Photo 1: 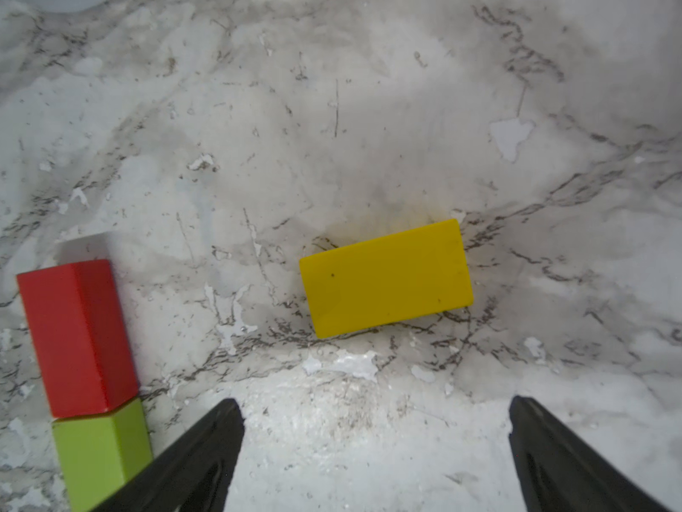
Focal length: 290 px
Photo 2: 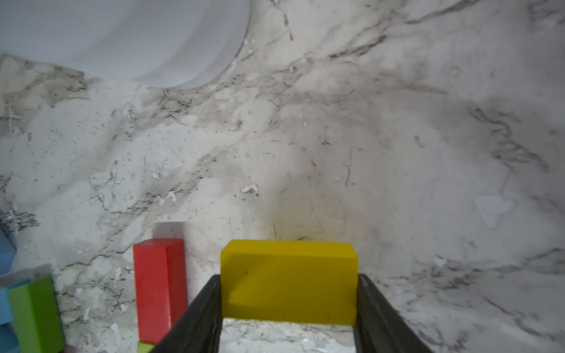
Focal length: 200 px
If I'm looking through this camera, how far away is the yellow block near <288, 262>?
around 3.3 in
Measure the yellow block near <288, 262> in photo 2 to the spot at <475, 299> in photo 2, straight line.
around 3.8 in
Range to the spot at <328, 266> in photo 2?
around 3.3 in
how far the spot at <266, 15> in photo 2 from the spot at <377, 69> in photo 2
around 2.9 in
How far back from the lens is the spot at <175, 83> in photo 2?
around 4.6 in
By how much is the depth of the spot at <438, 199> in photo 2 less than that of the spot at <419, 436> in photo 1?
0.9 in
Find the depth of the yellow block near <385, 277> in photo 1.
around 4.1 in
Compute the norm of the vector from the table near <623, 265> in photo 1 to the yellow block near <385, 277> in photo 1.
around 3.7 in
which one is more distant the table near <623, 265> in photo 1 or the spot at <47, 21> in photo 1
the spot at <47, 21> in photo 1
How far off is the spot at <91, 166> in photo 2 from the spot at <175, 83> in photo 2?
around 4.5 in
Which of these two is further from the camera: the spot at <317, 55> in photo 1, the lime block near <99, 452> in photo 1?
the lime block near <99, 452> in photo 1
